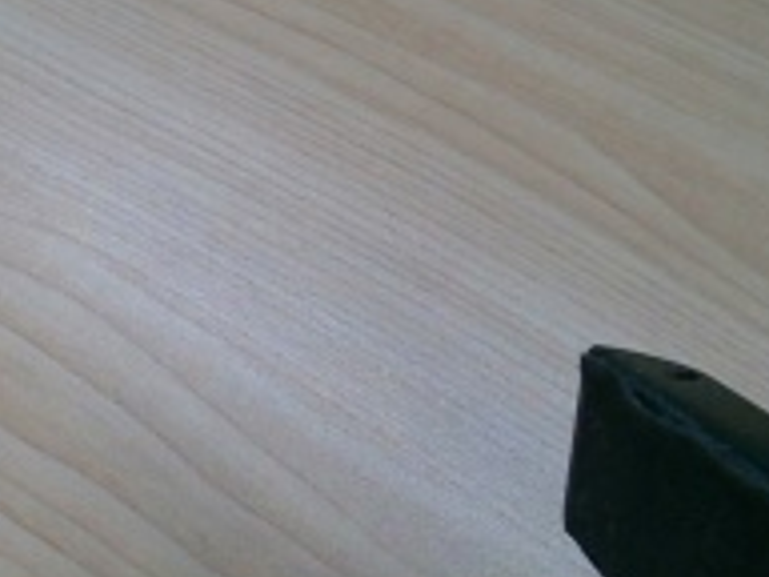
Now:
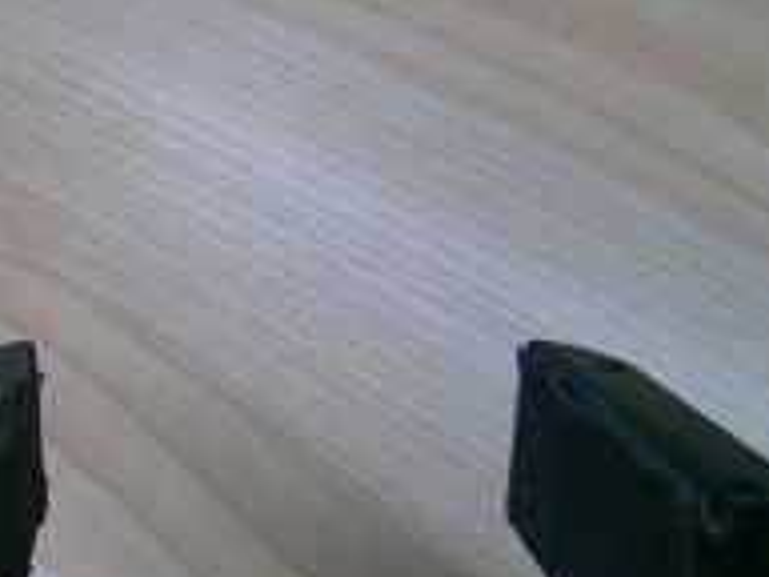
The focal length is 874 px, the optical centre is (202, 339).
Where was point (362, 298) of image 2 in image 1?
[328, 264]
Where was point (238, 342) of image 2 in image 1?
[229, 295]
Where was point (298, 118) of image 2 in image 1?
[272, 124]
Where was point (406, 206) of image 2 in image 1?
[360, 196]
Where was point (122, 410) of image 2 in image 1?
[133, 346]
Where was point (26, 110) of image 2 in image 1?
[35, 102]
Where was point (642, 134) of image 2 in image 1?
[535, 153]
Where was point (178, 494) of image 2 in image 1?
[183, 411]
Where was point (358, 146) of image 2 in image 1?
[321, 149]
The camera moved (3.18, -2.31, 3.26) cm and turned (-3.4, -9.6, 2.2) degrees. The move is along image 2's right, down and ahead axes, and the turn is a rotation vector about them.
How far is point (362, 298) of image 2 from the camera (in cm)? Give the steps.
In image 1: (328, 264)
Lens distortion: small
Corrected for the turn = (328, 264) rotated by (3.4, 9.6, -2.2) degrees = (480, 199)
Shift in x = 480 - 362 = 118 px
Pixels from centre = 480 - 202 = 278 px
Depth = (focal length · move right - pixels from centre · move ahead) / shift = (874 · 3.18 - 278 · 3.26) / 118 = (2779.32 - 906.28) / 118 = 1873.04 / 118 = 15.9 cm
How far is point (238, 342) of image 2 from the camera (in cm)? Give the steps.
In image 1: (229, 295)
Lens distortion: small
Corrected for the turn = (229, 295) rotated by (3.4, 9.6, -2.2) degrees = (375, 237)
Shift in x = 375 - 238 = 137 px
Pixels from centre = 375 - 202 = 173 px
Depth = (focal length · move right - pixels from centre · move ahead) / shift = (874 · 3.18 - 173 · 3.26) / 137 = (2779.32 - 563.98) / 137 = 2215.34 / 137 = 16.2 cm
